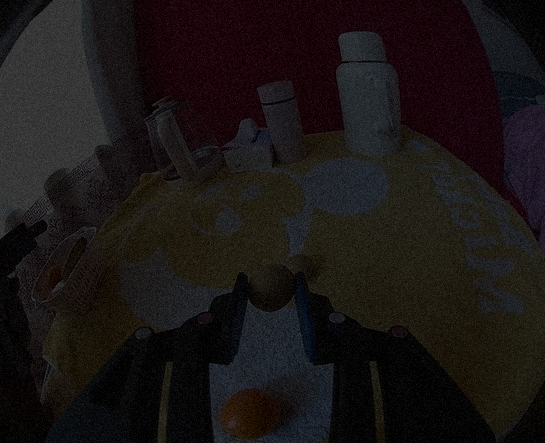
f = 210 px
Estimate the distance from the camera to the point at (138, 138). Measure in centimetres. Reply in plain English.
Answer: Somewhere near 77.1 cm.
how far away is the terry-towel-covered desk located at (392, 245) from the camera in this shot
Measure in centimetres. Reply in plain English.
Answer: Looks like 19.1 cm.
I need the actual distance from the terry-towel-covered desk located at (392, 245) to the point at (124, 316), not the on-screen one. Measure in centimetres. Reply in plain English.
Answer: 32.4 cm or so.
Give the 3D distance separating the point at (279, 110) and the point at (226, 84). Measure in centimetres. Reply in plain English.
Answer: Estimated: 54.2 cm.
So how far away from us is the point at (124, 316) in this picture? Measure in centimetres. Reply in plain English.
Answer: Looks like 19.8 cm.
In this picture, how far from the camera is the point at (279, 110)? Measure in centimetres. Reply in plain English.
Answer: Roughly 32.5 cm from the viewpoint.
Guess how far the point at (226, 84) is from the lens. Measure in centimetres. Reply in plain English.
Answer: 68.2 cm from the camera.
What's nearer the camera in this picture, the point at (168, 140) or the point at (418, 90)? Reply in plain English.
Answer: The point at (168, 140), by the look of it.
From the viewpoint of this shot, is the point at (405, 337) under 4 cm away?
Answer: No.
